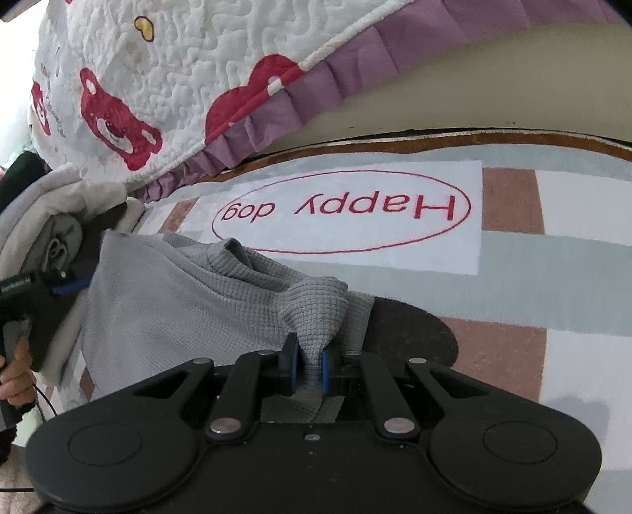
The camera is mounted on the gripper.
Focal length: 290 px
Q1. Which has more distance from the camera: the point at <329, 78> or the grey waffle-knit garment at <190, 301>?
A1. The farther one is the point at <329, 78>.

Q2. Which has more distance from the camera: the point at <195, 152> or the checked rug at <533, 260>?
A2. The farther one is the point at <195, 152>.

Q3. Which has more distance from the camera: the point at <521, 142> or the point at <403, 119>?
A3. The farther one is the point at <403, 119>.

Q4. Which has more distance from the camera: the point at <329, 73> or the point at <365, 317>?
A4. The farther one is the point at <329, 73>.

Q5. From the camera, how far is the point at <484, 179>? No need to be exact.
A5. Looks like 7 in.

